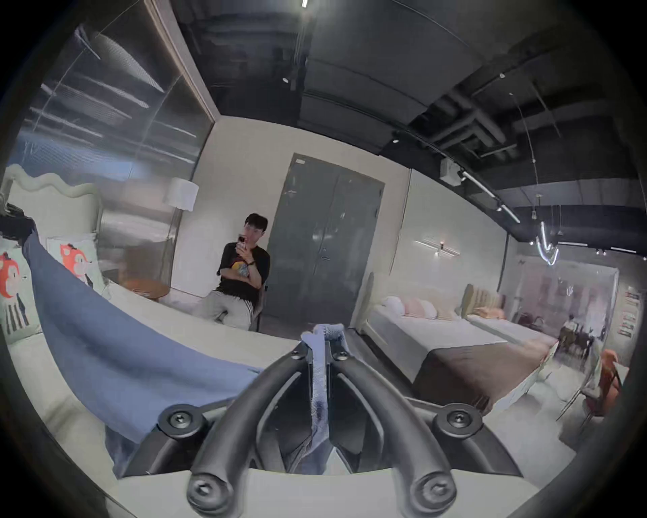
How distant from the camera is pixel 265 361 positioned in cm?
78.3

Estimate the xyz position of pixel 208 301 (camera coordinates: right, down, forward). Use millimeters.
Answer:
(-850, 309, 1236)

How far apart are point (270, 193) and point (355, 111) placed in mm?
1531

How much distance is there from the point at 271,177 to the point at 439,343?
2.785 m

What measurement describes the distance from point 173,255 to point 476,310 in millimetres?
5635

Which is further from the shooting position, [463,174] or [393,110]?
[463,174]

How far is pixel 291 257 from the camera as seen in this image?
2580 mm

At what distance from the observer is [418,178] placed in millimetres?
2824

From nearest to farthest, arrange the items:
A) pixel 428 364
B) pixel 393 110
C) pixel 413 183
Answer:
pixel 428 364
pixel 393 110
pixel 413 183

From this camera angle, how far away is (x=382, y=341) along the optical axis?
2.053m

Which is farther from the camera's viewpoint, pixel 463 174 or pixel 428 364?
pixel 463 174

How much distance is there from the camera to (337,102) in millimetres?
1730

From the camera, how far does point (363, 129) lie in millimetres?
2158

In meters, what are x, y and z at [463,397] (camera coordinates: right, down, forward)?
(0.915, 0.900, 0.812)

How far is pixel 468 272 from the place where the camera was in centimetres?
324.5

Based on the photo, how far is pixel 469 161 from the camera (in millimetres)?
2958

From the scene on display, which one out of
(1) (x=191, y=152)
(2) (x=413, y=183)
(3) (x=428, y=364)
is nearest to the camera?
(3) (x=428, y=364)

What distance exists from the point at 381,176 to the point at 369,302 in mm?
1923

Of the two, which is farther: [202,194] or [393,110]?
[202,194]

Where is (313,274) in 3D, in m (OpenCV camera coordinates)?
(-0.145, 0.193, 2.664)

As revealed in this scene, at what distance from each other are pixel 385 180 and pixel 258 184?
1.896 m

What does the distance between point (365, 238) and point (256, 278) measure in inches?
70.35

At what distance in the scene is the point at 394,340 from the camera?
1.856 m
